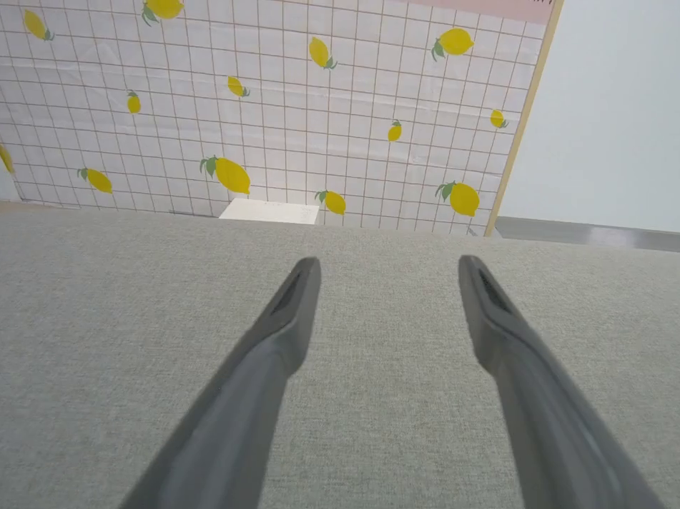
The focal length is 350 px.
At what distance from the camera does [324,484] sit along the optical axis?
17.5cm

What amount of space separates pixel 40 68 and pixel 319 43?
587mm

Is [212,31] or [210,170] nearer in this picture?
[212,31]

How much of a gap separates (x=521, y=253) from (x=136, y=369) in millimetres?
360

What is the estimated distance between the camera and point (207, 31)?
2.288 ft

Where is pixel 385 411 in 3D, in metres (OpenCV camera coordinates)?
(0.026, 0.091, 0.206)

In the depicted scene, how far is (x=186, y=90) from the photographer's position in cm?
76.3

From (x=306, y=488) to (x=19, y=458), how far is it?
14.4 centimetres

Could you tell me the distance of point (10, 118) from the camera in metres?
0.823

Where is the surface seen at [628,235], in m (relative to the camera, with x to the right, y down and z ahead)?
(0.933, -0.062, 1.049)

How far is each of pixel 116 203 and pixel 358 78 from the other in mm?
676

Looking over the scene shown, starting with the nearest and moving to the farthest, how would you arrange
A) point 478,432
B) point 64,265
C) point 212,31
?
point 478,432 → point 64,265 → point 212,31

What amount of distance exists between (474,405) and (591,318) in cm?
15.5

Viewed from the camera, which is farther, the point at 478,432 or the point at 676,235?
the point at 676,235

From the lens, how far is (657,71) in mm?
784

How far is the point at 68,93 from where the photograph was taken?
30.88 inches

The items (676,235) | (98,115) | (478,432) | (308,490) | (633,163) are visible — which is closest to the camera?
(308,490)

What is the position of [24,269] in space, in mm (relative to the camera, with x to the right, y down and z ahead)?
(-264, 12, 314)

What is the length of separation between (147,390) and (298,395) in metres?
0.087

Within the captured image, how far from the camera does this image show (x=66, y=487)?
174 mm

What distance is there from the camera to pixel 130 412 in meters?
0.205

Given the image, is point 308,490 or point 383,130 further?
point 383,130

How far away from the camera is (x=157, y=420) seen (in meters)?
0.202
